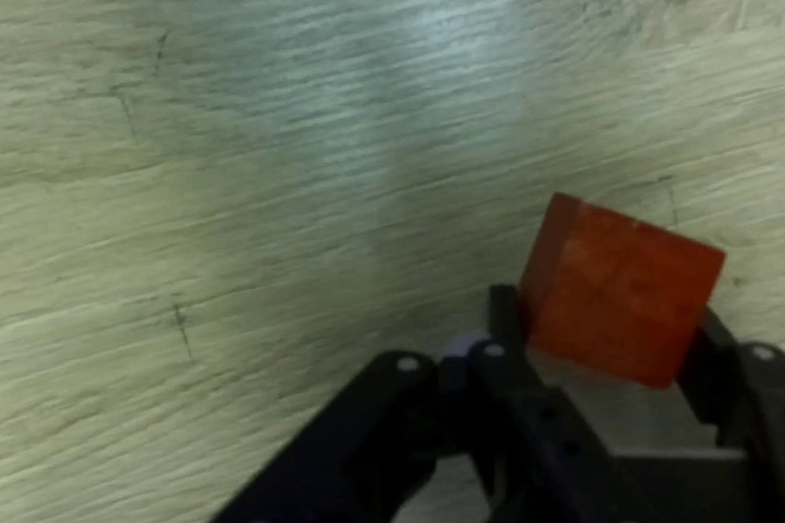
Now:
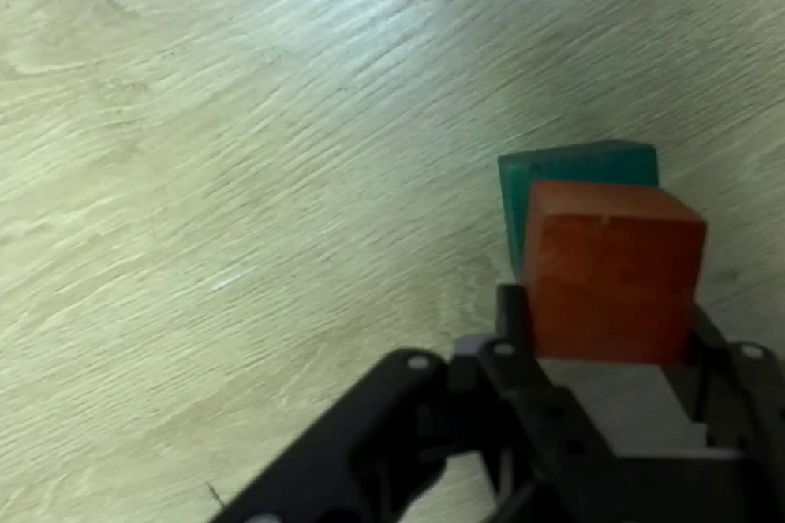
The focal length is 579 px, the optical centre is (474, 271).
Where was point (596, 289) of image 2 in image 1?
moved
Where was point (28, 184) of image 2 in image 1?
out of view
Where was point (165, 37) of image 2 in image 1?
out of view
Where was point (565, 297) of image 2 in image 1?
moved
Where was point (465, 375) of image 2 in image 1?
on the gripper
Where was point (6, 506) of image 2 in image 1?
out of view
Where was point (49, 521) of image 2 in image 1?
out of view
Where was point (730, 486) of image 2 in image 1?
on the gripper
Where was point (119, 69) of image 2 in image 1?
out of view
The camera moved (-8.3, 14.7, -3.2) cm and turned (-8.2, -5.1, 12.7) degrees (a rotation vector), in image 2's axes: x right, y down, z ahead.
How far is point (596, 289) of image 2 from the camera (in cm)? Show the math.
Same point in image 1: it moved, so can't triangulate
Depth by eye ~ 14.6 cm
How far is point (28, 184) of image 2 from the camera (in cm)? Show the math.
Same point in image 1: out of view, so can't triangulate
Depth by eye ~ 23.6 cm
